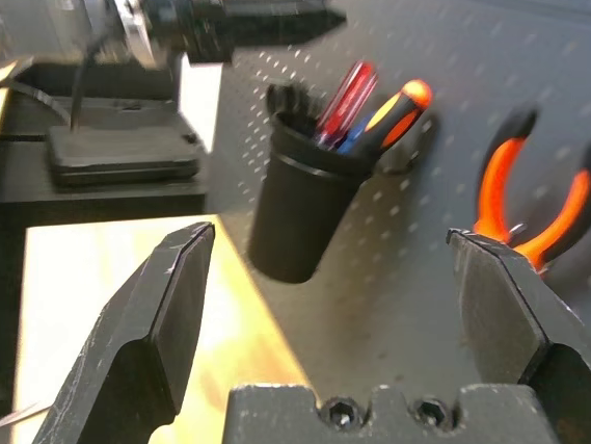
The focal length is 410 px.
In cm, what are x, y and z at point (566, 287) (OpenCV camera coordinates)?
(14.8, 3.6, 22.2)

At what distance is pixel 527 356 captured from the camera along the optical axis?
8.1 centimetres

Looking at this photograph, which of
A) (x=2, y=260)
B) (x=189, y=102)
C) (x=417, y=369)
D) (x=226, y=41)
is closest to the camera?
(x=226, y=41)

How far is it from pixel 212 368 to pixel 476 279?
0.433 m

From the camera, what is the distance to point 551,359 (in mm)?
78

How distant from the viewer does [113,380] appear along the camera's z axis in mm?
74

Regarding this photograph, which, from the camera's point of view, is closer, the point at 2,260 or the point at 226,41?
the point at 226,41

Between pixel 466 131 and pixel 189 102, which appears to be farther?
pixel 189 102

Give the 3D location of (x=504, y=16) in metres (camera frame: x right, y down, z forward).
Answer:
(0.128, -0.126, 0.247)

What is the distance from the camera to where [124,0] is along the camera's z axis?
238mm

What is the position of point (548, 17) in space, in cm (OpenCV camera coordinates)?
(14.1, -11.4, 22.4)

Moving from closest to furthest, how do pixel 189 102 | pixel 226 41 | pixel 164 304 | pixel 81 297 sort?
pixel 164 304 < pixel 226 41 < pixel 81 297 < pixel 189 102

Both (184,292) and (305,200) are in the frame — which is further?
(305,200)

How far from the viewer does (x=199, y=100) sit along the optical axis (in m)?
1.220

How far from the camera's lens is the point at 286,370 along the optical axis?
0.507 m

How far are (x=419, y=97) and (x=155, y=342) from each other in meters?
0.251

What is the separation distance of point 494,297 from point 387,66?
0.283 meters

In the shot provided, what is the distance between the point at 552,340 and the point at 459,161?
0.743 feet

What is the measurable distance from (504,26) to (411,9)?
8.6 centimetres

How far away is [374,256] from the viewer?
373 mm

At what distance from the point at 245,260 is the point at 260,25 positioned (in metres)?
0.452

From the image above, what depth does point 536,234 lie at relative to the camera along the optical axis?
237 mm

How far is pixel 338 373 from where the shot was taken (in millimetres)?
438
